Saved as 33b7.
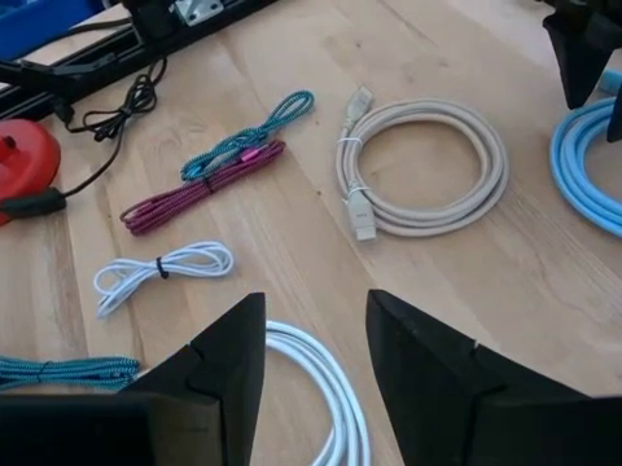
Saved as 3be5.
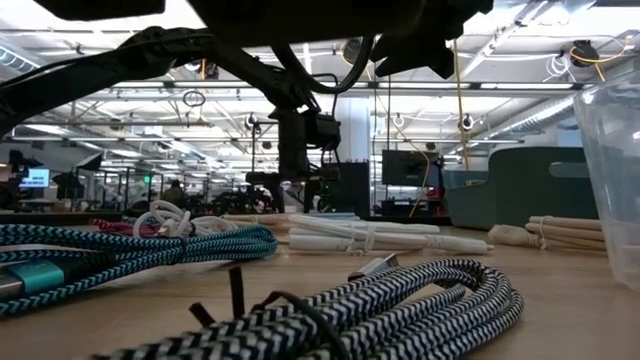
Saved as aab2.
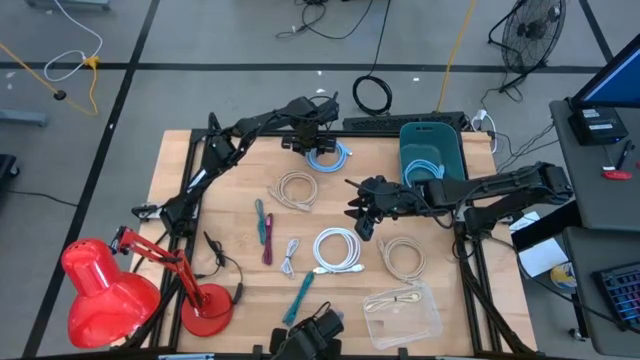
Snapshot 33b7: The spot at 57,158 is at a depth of 451 millimetres.
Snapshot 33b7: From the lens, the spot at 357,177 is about 359 millimetres away.
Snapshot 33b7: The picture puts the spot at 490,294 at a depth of 304 millimetres.
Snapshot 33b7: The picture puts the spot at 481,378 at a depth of 64 millimetres.
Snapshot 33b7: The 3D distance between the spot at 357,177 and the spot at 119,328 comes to 236 millimetres.
